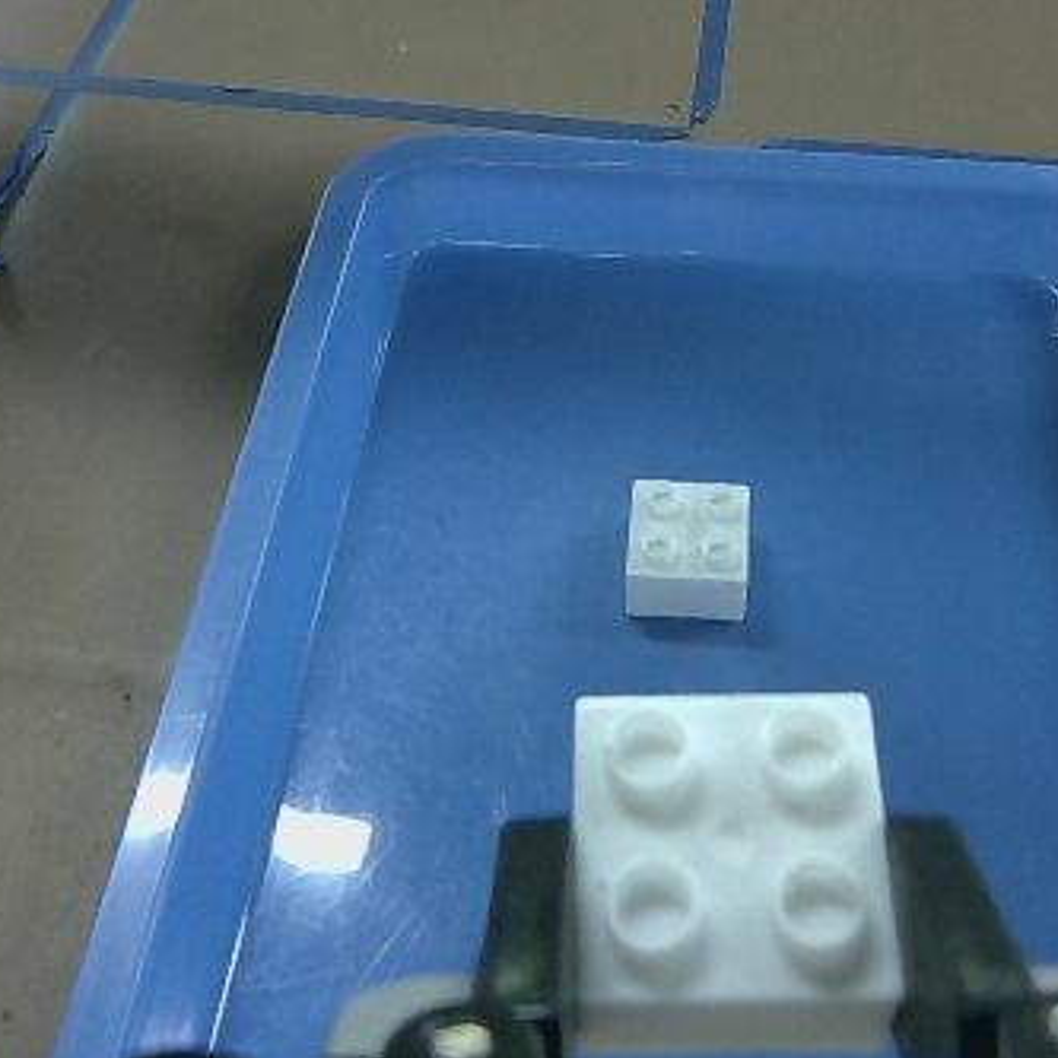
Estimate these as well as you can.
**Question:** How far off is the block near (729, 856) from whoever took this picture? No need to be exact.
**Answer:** 15 cm.

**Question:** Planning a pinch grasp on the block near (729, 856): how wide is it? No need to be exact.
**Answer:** 3 cm.

